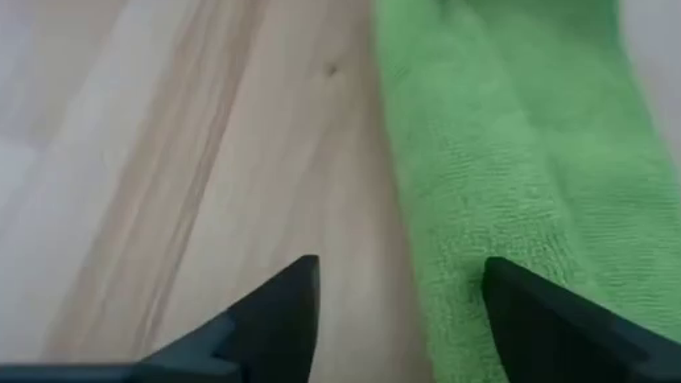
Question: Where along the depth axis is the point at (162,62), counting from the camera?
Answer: Somewhere near 15.4 cm.

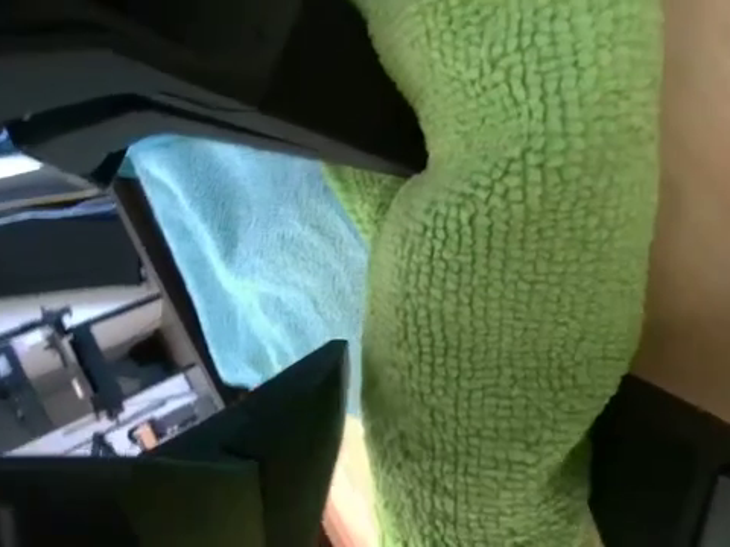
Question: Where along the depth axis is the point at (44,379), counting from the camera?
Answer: Somewhere near 291.1 cm.

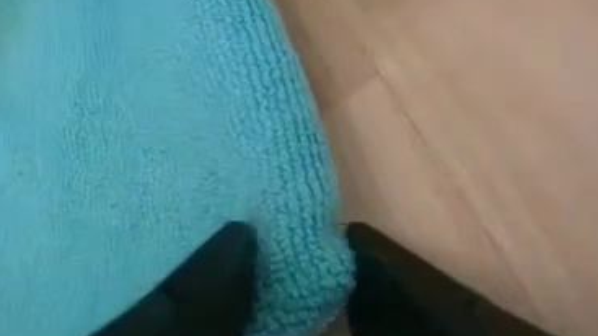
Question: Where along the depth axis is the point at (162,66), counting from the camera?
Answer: Somewhere near 14.4 cm.

